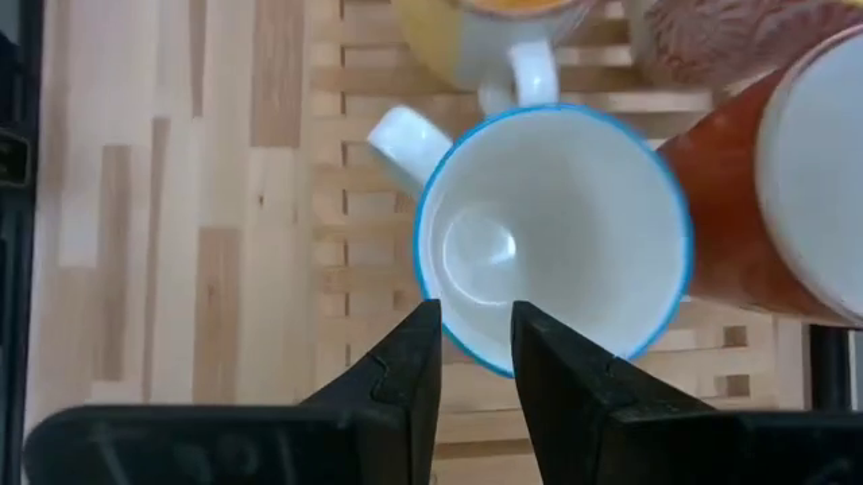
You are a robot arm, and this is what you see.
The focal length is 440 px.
If you slide a card upward over the picture from the bottom, which of the white handle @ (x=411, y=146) or the yellow mug @ (x=483, y=41) disappears later?
=> the yellow mug
If a printer prints this photo starting from its top edge, which of the patterned mug @ (x=708, y=42) or the blue-rimmed mug @ (x=561, y=186) gets printed first?
=> the patterned mug
If you're looking at the white handle in the image and want to look at the patterned mug @ (x=708, y=42) next, which way do you shift your gaze, right or left?
=> right
Counting items across the picture from one side, which side, right or left, should you count from for the patterned mug @ (x=708, y=42) to be counted before the white handle?
=> right
